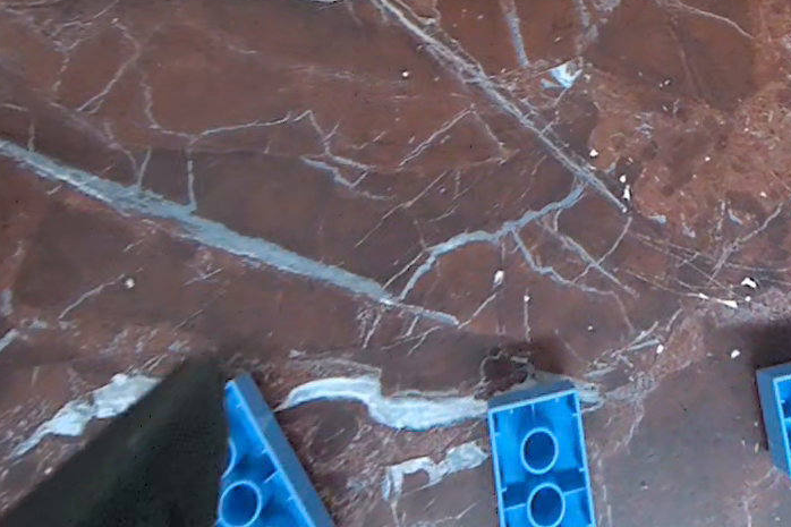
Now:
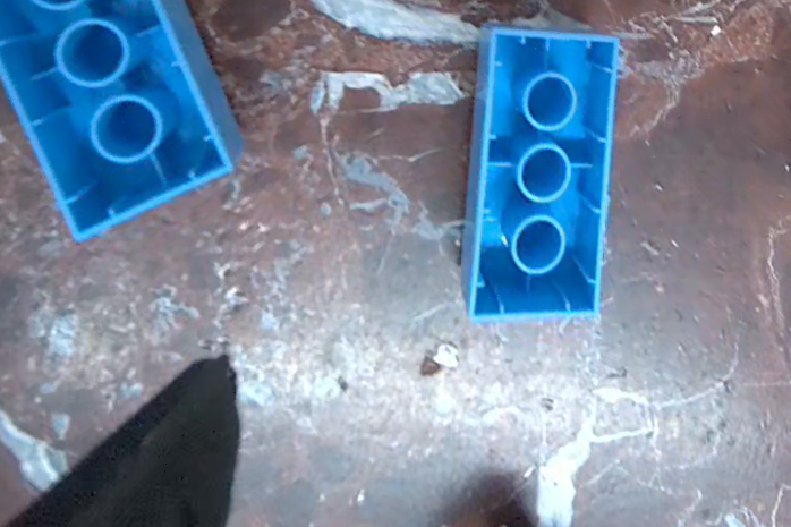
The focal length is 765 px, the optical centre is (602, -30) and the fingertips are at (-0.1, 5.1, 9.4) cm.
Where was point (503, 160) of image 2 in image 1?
[516, 504]
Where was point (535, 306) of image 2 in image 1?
out of view
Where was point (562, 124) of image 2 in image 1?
[552, 464]
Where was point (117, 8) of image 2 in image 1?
[250, 465]
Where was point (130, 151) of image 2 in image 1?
out of view
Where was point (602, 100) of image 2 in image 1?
[576, 437]
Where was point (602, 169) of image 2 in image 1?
[587, 491]
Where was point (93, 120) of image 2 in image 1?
out of view
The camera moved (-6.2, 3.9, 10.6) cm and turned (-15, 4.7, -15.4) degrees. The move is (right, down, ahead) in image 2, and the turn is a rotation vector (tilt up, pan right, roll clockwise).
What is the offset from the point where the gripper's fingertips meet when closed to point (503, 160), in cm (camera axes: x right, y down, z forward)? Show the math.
Match in image 1: (516, 504)
Lens distortion: small, but non-square pixels can throw off triangulation
Estimated depth: about 18.8 cm
Right of the camera: about -2.4 cm
Down from the camera: about 4.4 cm
From the fingertips = (right, down, depth) - fingertips = (-2.4, 4.4, 18.8) - (-0.1, 5.1, 9.4) = (-2.3, -0.7, 9.4) cm
Between the fingers? no
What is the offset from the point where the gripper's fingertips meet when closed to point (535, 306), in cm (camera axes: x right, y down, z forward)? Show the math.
Match in image 1: out of view, so can't triangulate
Estimated depth: about 18.4 cm
Right of the camera: about -1.6 cm
Down from the camera: about 7.6 cm
From the fingertips = (right, down, depth) - fingertips = (-1.6, 7.6, 18.4) - (-0.1, 5.1, 9.4) = (-1.5, 2.5, 9.0) cm
Between the fingers? no
